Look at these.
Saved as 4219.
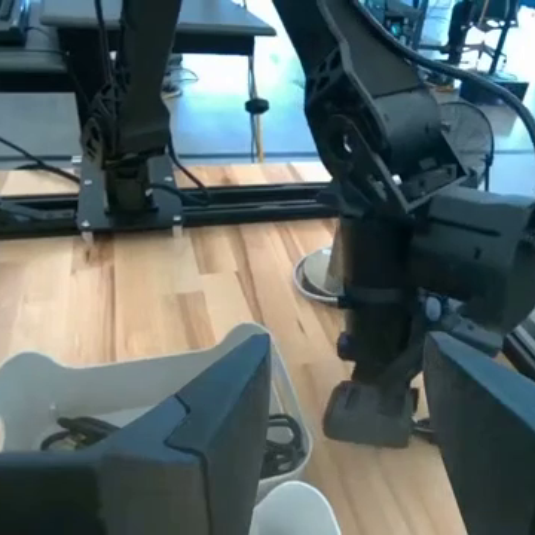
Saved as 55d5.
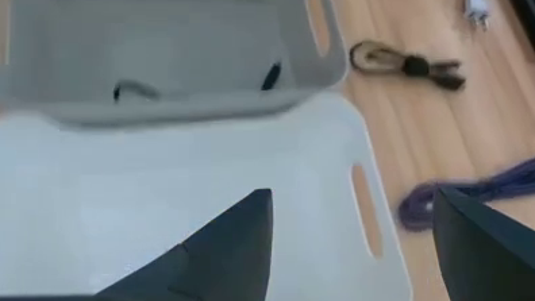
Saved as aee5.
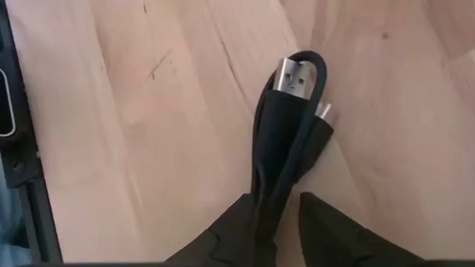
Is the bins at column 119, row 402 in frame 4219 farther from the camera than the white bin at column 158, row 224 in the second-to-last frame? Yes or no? yes
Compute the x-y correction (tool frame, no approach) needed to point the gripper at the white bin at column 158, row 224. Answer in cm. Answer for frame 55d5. left 10.8 cm, down 9.4 cm
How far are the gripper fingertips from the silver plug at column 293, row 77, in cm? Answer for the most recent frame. 4.9 cm
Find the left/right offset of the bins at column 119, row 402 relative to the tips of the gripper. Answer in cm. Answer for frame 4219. left 16.2 cm
